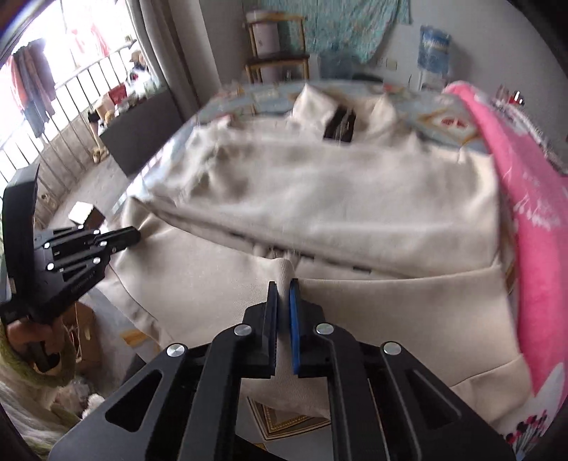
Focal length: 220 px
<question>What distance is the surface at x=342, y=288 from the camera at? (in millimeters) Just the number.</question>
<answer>128</answer>
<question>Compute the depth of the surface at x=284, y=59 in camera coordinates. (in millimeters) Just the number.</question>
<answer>1009</answer>
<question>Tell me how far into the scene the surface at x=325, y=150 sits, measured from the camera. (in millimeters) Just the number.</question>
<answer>270</answer>
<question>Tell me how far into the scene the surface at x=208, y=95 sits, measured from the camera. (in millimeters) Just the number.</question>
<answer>1471</answer>
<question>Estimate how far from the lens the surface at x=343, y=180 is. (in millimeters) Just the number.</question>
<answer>240</answer>
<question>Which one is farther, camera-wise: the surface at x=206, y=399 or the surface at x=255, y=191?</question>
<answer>surface at x=255, y=191</answer>
